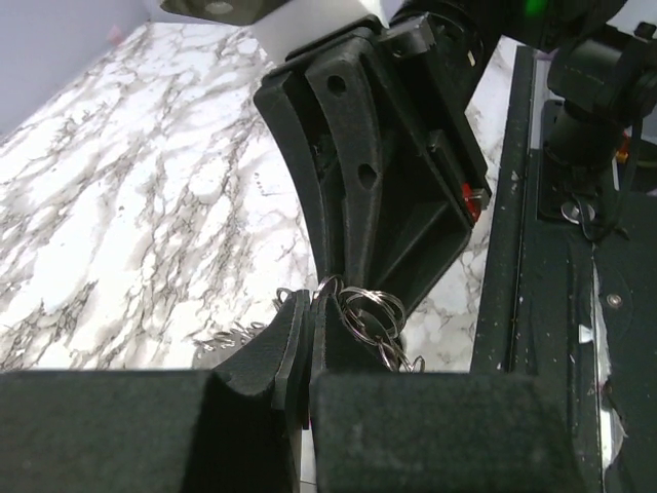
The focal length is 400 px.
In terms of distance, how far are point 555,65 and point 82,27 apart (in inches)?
30.02

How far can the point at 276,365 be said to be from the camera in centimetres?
8.2

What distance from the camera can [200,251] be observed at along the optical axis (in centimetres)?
42.7

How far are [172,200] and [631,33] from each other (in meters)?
0.481

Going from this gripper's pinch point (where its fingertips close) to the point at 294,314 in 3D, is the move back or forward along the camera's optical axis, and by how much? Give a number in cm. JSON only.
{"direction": "back", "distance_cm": 3.1}

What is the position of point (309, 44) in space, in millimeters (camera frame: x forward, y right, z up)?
(158, -9, 82)

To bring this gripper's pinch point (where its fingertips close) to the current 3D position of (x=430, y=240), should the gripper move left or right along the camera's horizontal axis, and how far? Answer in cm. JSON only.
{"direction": "right", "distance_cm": 5.1}

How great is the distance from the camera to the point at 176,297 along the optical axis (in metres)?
0.395

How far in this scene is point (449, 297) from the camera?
0.363 metres

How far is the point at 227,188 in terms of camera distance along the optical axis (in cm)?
48.1

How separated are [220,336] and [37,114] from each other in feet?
1.800

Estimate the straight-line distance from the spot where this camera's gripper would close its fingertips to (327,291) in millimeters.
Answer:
10

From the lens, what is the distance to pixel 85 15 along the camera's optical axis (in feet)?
2.310

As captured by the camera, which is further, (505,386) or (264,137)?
(264,137)

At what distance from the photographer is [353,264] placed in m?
0.159

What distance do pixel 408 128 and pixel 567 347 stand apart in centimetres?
27.3

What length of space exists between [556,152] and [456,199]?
0.331 meters

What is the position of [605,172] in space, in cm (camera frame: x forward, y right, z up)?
(41.8, 28.7, 8.3)

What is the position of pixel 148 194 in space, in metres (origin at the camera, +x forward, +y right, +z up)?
(0.490, -0.225, 0.070)

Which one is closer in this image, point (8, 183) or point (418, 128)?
point (418, 128)

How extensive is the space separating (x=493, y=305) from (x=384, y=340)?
0.230m

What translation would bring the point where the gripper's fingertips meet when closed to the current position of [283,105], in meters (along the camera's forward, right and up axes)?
(0.008, -0.012, 0.076)

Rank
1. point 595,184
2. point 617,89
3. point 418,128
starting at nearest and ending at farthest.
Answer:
point 418,128, point 617,89, point 595,184

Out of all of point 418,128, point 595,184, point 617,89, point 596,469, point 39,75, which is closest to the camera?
point 418,128

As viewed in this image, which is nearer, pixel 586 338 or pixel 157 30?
pixel 586 338

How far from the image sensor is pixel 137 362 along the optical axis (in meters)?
0.359

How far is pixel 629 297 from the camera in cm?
34.1
